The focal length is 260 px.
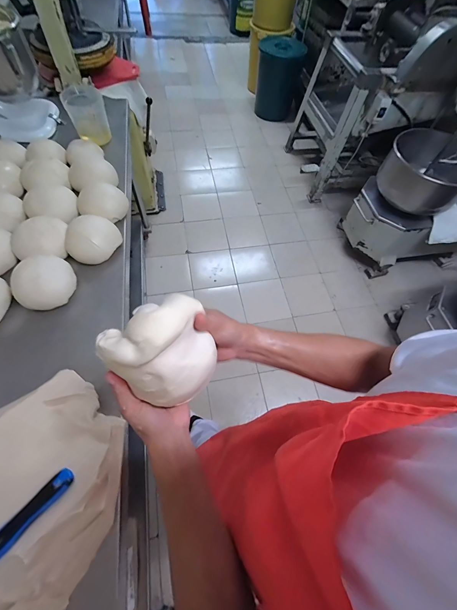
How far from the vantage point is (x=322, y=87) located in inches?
81.75

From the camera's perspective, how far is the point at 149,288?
1677mm

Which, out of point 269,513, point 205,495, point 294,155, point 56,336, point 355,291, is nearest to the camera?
point 269,513

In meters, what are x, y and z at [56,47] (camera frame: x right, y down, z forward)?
(-0.729, -1.093, 1.094)

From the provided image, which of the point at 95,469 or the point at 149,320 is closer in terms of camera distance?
the point at 149,320

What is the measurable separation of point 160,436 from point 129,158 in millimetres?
1127

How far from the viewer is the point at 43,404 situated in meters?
0.536

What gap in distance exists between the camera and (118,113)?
116.2 cm

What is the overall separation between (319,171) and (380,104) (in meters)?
0.499

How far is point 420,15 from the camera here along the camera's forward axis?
1605 millimetres

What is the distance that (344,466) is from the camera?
237 mm

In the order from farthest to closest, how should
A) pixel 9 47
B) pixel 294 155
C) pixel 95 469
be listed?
pixel 294 155
pixel 9 47
pixel 95 469

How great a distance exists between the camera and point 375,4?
159.3cm

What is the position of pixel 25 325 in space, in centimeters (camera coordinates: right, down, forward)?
(-52.6, 5.2, 68.4)

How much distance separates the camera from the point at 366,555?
166 mm

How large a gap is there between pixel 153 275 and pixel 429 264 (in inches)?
77.10

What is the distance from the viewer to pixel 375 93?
1.468m

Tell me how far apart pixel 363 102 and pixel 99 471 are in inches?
83.43

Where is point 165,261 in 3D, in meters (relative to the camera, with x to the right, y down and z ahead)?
(-0.426, -0.297, 1.755)

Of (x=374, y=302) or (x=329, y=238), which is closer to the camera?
(x=374, y=302)

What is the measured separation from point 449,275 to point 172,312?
230.1 centimetres

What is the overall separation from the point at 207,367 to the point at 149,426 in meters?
0.101

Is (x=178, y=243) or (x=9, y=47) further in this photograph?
(x=178, y=243)
